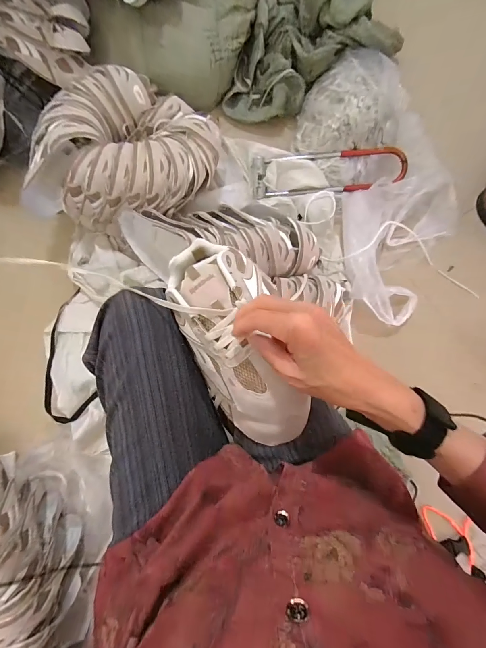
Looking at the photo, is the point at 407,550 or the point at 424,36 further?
the point at 424,36

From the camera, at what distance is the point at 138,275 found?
760 millimetres

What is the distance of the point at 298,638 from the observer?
0.603 feet

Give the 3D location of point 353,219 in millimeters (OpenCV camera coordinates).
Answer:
(269, -256, 763)

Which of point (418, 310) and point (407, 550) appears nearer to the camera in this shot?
point (407, 550)

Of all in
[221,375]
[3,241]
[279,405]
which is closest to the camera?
[279,405]

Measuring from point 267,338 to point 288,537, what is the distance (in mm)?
171

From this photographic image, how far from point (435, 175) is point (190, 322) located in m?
0.791

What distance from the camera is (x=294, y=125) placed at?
86.3 cm

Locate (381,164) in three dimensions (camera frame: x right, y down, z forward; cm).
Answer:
(34.8, -40.1, 78.7)

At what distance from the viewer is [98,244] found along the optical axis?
82.3 cm

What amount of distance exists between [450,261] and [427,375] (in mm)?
340

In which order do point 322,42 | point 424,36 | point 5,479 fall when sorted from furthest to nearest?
point 424,36, point 322,42, point 5,479

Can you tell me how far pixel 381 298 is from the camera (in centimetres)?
73.4

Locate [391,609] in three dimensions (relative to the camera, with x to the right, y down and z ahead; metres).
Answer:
(0.094, 0.181, 0.198)

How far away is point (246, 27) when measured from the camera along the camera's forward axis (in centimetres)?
81.0

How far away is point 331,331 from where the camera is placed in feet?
0.879

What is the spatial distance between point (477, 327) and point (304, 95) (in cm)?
79.8

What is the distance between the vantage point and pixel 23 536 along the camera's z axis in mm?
608

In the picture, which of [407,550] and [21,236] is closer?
[407,550]

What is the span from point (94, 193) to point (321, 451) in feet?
2.253

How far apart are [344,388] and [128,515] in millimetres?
280

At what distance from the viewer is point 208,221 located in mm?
720
